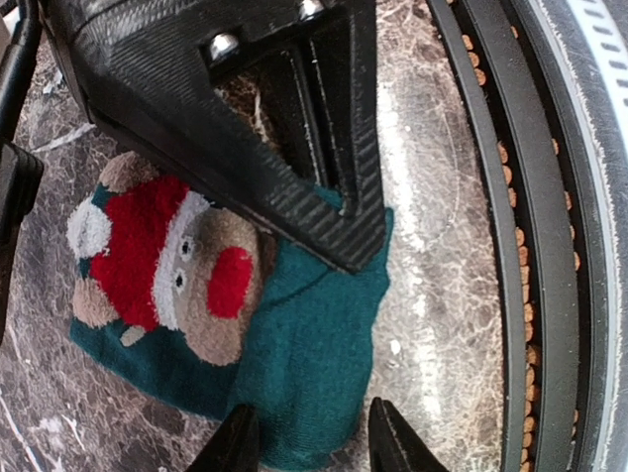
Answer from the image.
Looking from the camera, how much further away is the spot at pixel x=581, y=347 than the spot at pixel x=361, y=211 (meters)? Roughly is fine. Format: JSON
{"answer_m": 0.03}
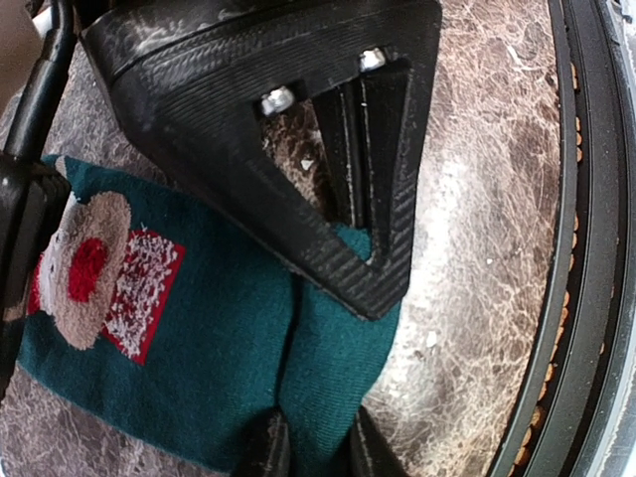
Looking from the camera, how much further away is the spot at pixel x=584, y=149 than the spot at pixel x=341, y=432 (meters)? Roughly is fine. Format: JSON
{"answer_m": 0.04}
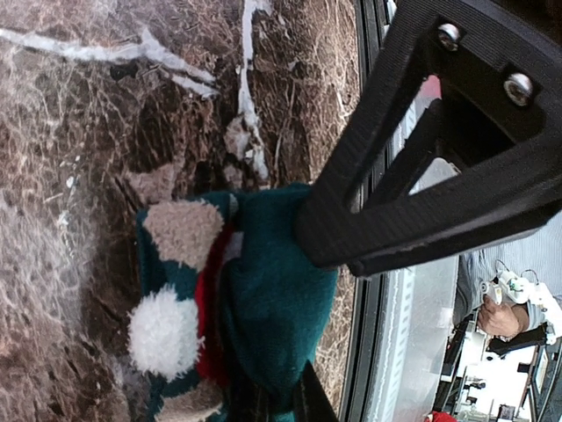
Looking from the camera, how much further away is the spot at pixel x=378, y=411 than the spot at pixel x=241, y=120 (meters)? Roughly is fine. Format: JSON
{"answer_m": 0.11}
